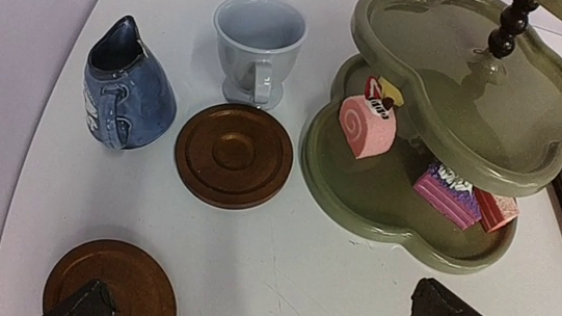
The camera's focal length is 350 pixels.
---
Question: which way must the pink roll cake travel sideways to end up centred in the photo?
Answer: left

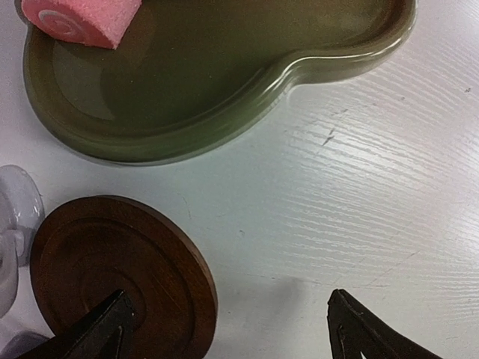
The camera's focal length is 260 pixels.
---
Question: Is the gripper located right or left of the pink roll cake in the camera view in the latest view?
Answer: right

